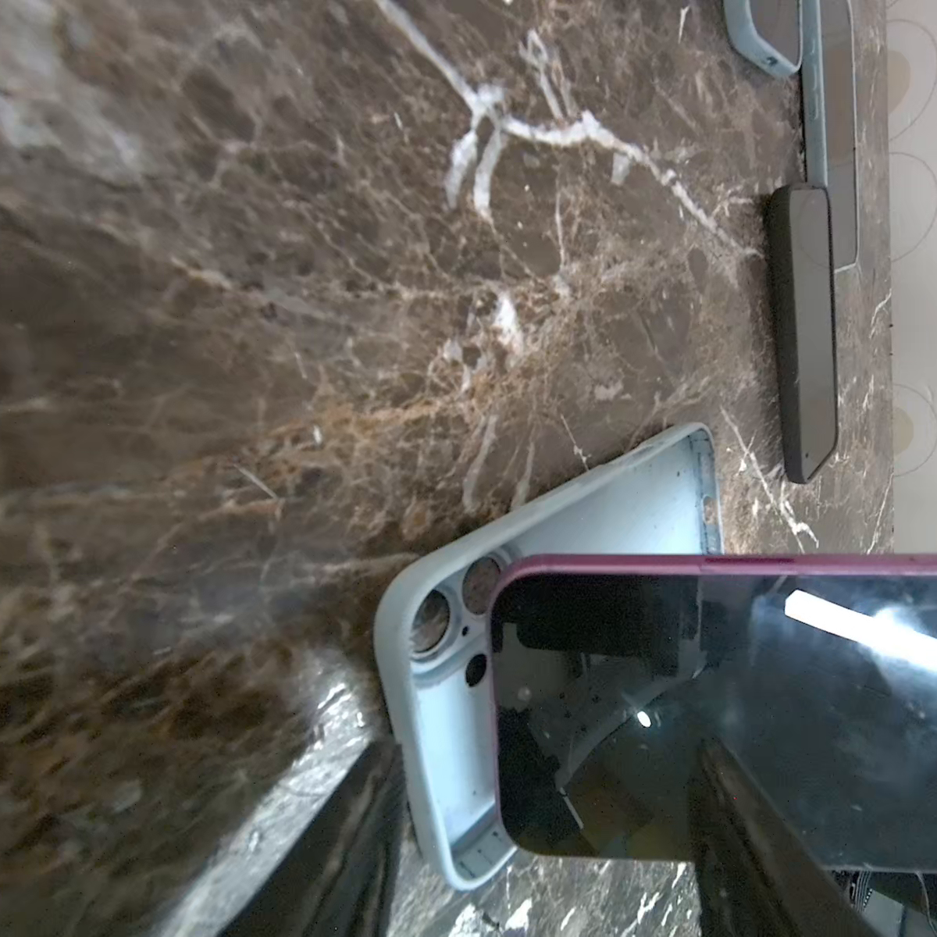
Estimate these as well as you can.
With 4cm more along my pointing direction, would I still be short of the case seen at (443,729)? no
How far left or right of the fingertips is the case seen at (443,729)? Round it. The horizontal offset in the image from the tool tip to the case seen at (443,729) is 2cm left.
